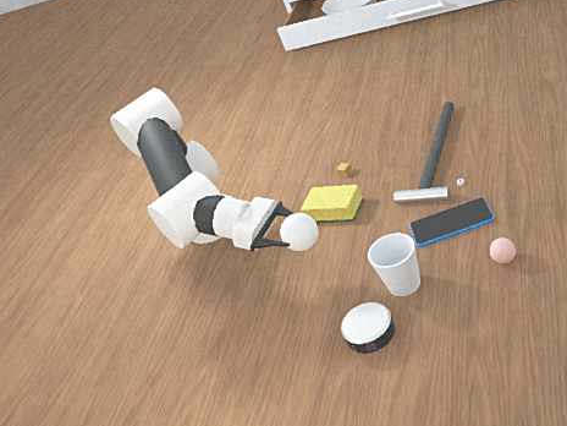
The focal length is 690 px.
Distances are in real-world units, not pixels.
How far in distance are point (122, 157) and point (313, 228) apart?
99.7 centimetres

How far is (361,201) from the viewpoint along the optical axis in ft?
4.648

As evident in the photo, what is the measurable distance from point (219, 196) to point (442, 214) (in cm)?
41.9

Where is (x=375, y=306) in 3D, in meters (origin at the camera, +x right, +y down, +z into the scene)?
(0.152, 0.154, 1.130)

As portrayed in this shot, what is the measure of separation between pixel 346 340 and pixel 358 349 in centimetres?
2.5

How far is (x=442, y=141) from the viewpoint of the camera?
1449mm

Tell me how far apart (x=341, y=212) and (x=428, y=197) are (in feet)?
0.582

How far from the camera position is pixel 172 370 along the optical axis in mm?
1262

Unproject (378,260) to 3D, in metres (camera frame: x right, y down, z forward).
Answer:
(0.164, 0.082, 1.181)

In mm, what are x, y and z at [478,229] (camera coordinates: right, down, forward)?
(354, 31, 1222)

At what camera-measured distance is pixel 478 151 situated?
1401 mm

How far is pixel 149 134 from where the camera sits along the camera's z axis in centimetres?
138.5

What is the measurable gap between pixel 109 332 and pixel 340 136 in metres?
0.683

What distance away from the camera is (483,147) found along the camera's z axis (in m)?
1.404

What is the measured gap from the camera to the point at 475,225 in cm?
122.2

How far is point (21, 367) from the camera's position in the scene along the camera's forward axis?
1.445 m

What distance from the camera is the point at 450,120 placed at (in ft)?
4.959

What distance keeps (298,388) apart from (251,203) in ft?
1.121
